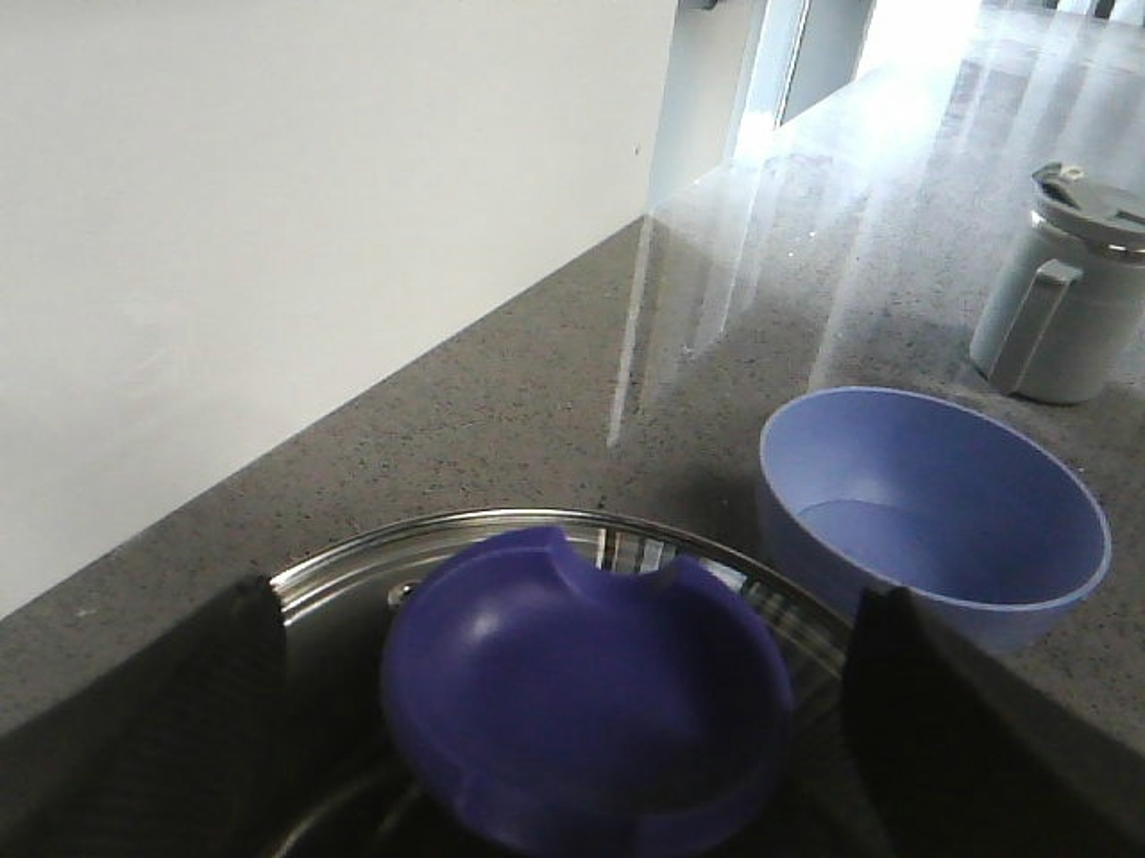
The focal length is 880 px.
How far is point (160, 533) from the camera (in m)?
0.40
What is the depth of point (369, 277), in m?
0.48
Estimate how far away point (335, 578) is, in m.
0.20
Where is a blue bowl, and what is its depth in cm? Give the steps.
Location: (585, 710)
Endpoints: (384, 656), (782, 745)
Span in the image = √((782 − 384)² + (745 − 656)²) = 408 px
Real span ≈ 6.0 cm
Distance from the camera = focal length × real span / span in the image = 880 × 6.0 / 408 = 12.9 cm
